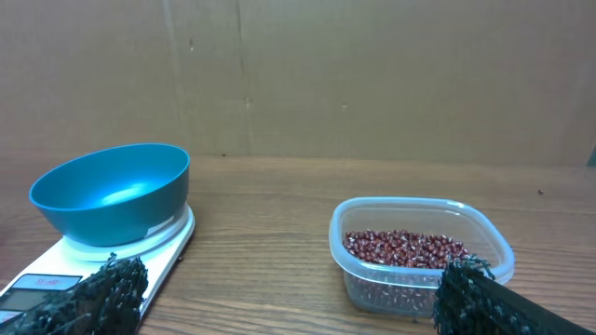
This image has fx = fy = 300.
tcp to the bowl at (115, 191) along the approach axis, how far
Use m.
It's 0.295 m.
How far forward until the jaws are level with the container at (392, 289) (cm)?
Looks like 11.6 cm.
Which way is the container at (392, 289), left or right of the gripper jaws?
Right, no doubt.
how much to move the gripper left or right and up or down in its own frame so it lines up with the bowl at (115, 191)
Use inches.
The sideways and vertical offset from the gripper's axis to the bowl at (115, 191) is 10.0 in to the left and 5.4 in down.
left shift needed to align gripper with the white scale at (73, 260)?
Yes
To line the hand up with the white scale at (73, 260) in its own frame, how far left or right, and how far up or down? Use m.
You'd move 0.250 m to the left and 0.164 m down.
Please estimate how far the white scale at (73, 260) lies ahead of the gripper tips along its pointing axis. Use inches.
About 7.4 in.
